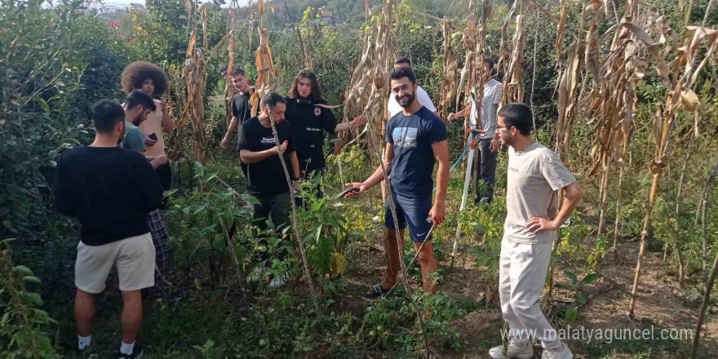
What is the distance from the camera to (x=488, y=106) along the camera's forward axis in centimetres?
553

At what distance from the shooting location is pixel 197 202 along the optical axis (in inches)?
132

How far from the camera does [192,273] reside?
161 inches

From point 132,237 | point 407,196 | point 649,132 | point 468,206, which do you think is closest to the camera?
point 132,237

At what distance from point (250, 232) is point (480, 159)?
11.2 feet

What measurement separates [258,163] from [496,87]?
9.63ft

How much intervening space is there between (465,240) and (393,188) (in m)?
1.41

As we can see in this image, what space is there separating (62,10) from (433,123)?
3.07 metres

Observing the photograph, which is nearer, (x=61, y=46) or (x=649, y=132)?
(x=61, y=46)

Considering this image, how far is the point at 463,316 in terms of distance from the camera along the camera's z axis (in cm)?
341

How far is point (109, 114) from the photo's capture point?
9.09 feet

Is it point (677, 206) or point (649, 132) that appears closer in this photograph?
point (677, 206)

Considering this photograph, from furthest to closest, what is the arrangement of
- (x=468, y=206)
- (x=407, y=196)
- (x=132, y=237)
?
(x=468, y=206) > (x=407, y=196) > (x=132, y=237)

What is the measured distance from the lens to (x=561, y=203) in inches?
117

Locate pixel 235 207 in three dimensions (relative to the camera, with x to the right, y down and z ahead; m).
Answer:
(-0.86, 0.19, 3.30)

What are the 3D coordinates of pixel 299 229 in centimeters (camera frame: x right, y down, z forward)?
(-42, 36, 342)

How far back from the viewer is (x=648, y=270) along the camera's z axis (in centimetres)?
407

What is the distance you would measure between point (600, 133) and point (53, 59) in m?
4.06

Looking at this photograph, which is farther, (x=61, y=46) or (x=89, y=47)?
(x=89, y=47)

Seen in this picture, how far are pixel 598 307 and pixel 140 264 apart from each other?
3183 millimetres

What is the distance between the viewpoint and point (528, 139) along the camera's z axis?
2.72 metres

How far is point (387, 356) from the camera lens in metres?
3.04

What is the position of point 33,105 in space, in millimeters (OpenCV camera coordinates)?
(-2687, -609, 3928)
